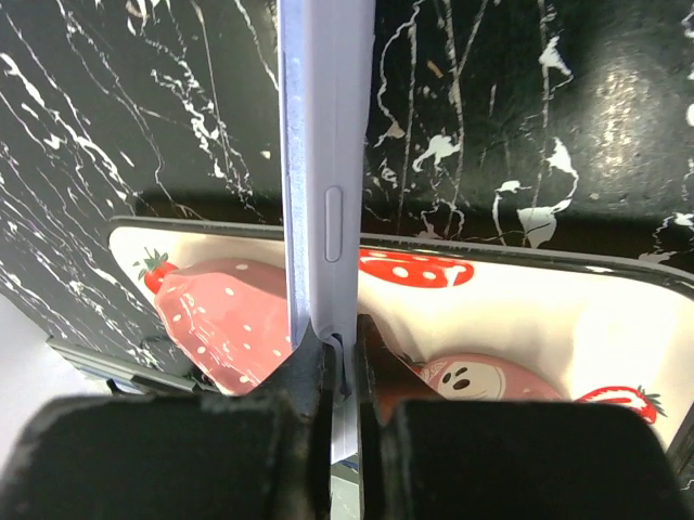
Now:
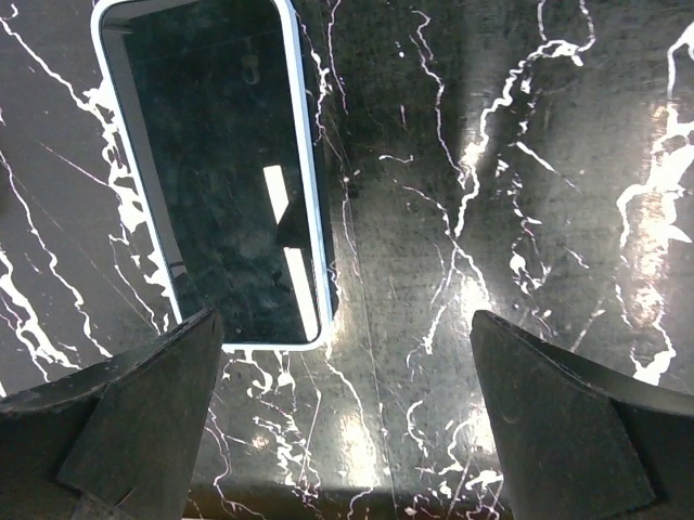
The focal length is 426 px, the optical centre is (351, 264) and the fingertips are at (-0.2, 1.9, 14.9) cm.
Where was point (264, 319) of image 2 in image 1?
out of view
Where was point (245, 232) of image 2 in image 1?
out of view
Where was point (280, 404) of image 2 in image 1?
[166, 44]
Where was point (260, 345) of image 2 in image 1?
out of view
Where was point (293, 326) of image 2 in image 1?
out of view
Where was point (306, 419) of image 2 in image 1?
[200, 64]
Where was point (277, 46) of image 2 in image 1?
out of view
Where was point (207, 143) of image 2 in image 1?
out of view
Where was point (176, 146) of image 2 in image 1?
out of view
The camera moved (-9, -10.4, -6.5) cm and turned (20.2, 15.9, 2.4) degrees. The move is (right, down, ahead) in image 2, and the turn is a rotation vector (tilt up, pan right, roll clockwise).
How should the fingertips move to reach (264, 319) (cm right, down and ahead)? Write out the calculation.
Match in image 1: out of view, so can't triangulate
Depth by eye ≈ 19.7 cm
Right of the camera = (x - centre x) · depth / focal length = (264 - 351) · 19.7 / 426 = -4.0 cm
Down from the camera = (y - centre y) · depth / focal length = (319 - 264) · 19.7 / 426 = 2.5 cm
Offset = (right, down, depth) - fingertips = (-4.0, 2.5, 19.7) - (-0.2, 1.9, 14.9) = (-3.8, 0.6, 4.8) cm
Between the fingers? no
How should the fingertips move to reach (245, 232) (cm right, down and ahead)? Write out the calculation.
Match in image 1: out of view, so can't triangulate
Depth by eye ≈ 17.9 cm
Right of the camera = (x - centre x) · depth / focal length = (245 - 351) · 17.9 / 426 = -4.5 cm
Down from the camera = (y - centre y) · depth / focal length = (232 - 264) · 17.9 / 426 = -1.3 cm
Offset = (right, down, depth) - fingertips = (-4.5, -1.3, 17.9) - (-0.2, 1.9, 14.9) = (-4.3, -3.2, 3.0) cm
Between the fingers? no
